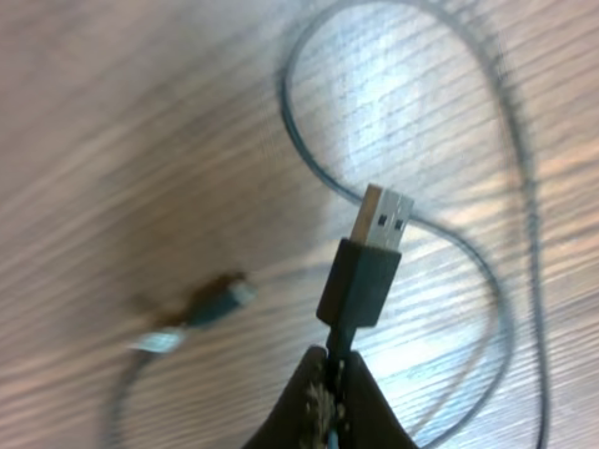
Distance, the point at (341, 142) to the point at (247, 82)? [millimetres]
approximately 44 mm

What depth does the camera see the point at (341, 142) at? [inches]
approximately 6.6 in

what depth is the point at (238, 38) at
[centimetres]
approximately 15.9 cm

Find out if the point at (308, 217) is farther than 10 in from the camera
no

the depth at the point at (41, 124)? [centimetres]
approximately 16.7 cm

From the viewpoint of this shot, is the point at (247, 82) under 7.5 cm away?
no

